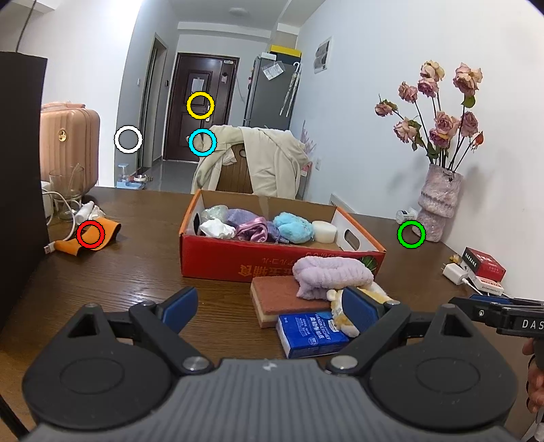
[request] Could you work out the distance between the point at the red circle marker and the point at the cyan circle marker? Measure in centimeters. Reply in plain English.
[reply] distance from the point at the red circle marker to the point at the cyan circle marker is roughly 87.3 centimeters
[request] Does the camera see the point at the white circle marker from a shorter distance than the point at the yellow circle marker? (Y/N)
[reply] Y
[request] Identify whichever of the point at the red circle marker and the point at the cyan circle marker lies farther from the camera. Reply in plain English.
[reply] For the point at the red circle marker versus the point at the cyan circle marker, the deeper object is the point at the cyan circle marker.
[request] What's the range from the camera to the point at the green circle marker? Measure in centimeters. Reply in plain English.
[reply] Relative to the camera, the point at the green circle marker sits at a depth of 72.2 centimeters.
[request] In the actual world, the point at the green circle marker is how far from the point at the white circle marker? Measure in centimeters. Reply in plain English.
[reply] The real-world distance between the point at the green circle marker and the point at the white circle marker is approximately 308.7 centimeters.
